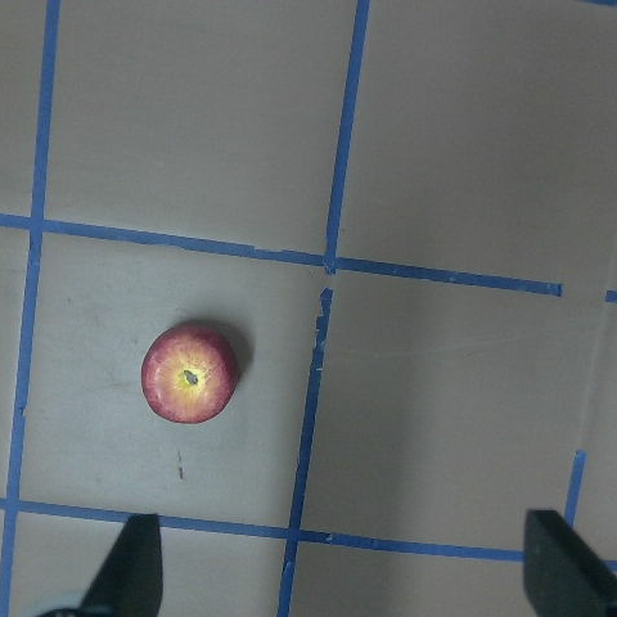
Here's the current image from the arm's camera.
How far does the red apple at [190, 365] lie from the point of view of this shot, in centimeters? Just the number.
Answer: 43.5
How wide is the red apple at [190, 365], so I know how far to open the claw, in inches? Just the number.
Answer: 2.7
